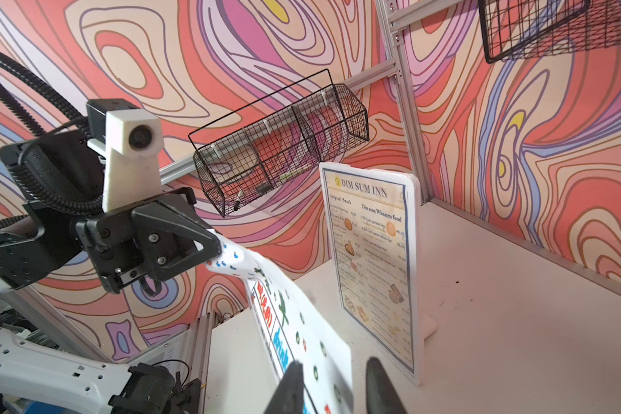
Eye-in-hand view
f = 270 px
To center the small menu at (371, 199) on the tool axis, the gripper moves 1.9 in right and 2.4 in down.
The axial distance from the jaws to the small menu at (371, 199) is 11.7 in.
